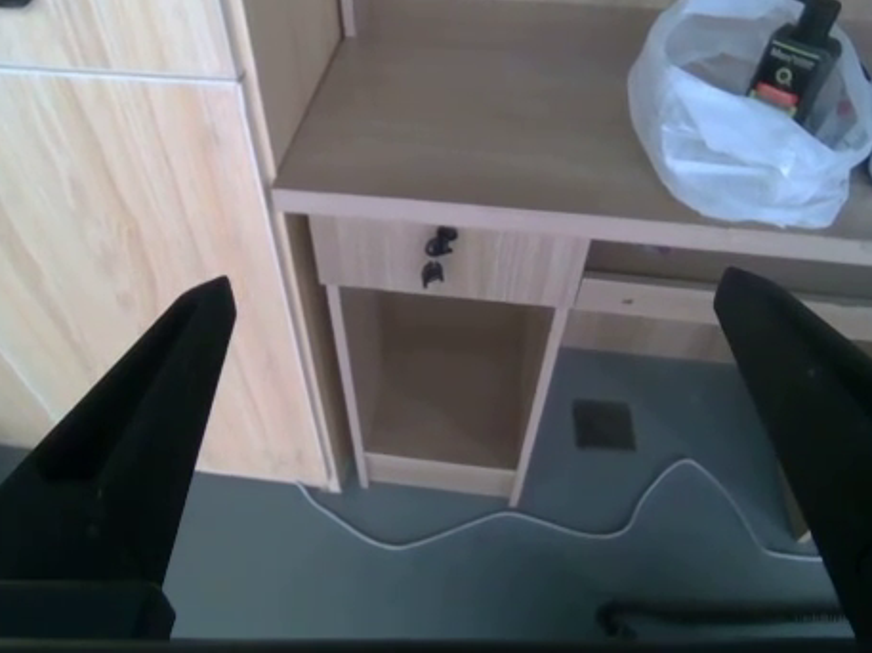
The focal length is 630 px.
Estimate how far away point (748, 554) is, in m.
1.068
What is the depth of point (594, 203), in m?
0.613
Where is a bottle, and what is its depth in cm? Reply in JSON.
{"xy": [802, 52], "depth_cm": 62.8}
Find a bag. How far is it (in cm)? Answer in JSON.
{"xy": [747, 167], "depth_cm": 54.6}
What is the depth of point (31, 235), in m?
0.698
